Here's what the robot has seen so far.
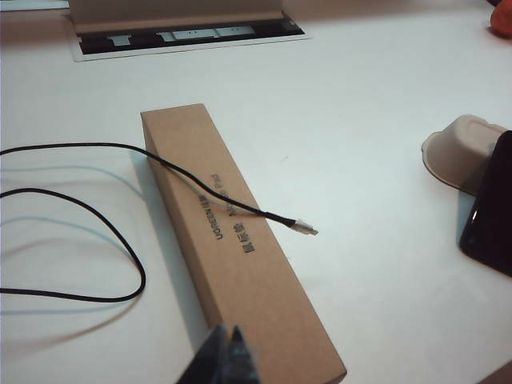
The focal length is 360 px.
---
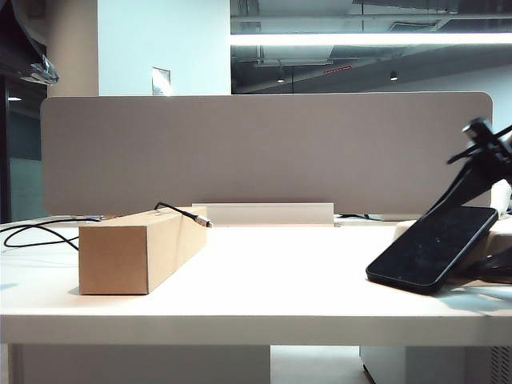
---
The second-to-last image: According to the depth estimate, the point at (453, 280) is 37.7 cm from the camera.
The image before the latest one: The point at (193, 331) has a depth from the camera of 30.5 cm.
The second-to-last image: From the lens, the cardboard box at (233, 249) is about 28.4 cm away.
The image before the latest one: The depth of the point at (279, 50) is 62.0 cm.
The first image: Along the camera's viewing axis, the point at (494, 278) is 38.8 cm out.
